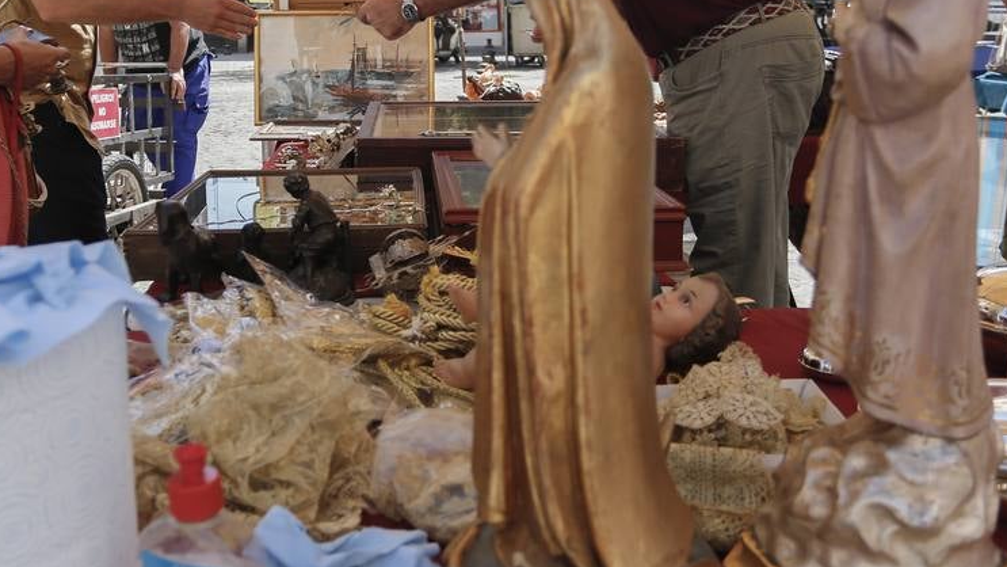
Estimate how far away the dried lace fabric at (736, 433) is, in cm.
122.2
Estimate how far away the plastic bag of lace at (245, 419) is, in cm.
118.3
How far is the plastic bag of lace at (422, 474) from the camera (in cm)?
113.0
